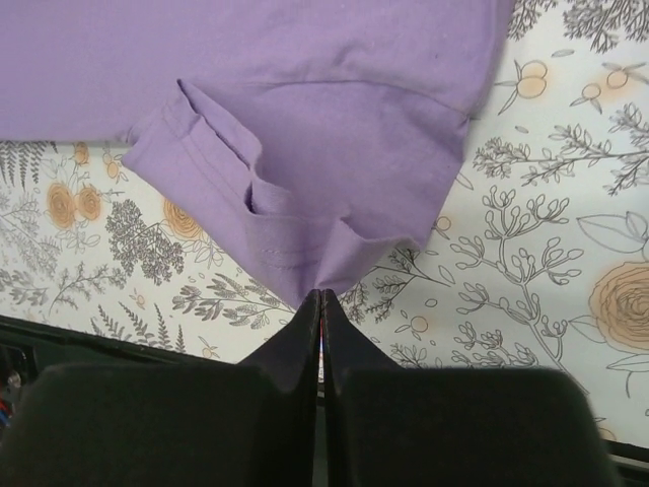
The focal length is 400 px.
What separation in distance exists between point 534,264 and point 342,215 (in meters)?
0.10

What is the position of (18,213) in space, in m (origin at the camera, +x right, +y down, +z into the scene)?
(-0.290, -0.033, 0.373)

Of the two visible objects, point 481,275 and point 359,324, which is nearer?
point 481,275

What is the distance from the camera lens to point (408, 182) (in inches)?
7.76

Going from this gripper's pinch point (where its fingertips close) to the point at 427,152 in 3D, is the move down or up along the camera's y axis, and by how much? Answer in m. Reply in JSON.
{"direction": "up", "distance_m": 0.065}

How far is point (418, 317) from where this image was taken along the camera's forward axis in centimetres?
21.0

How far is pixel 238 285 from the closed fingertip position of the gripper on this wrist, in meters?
0.13

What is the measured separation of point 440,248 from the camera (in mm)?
198

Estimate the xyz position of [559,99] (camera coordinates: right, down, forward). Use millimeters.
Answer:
(98, -62, 165)

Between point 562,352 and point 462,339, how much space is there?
1.73 inches

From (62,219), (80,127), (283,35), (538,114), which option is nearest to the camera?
(538,114)

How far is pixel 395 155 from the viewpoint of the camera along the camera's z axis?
19.7 cm

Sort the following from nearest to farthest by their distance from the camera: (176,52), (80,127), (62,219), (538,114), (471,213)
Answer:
1. (538,114)
2. (471,213)
3. (176,52)
4. (80,127)
5. (62,219)

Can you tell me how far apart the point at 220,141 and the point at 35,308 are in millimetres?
299

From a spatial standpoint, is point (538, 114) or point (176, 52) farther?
point (176, 52)

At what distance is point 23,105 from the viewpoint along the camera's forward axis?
328 millimetres

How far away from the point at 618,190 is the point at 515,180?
0.127 feet

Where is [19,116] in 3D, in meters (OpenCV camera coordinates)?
(-0.258, -0.111, 0.332)

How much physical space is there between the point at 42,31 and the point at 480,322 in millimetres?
377

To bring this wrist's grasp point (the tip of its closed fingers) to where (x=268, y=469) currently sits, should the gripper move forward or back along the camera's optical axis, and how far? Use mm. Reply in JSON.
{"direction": "back", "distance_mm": 103}

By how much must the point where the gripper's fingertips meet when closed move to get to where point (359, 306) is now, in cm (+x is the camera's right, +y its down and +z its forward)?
(2.1, 1.4, 7.6)

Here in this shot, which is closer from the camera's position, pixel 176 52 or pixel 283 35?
pixel 283 35

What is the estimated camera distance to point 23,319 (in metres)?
0.40

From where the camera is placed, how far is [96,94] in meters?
0.29

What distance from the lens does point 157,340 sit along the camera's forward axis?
1.022ft

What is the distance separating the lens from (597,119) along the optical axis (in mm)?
160

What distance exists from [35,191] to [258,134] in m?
0.25
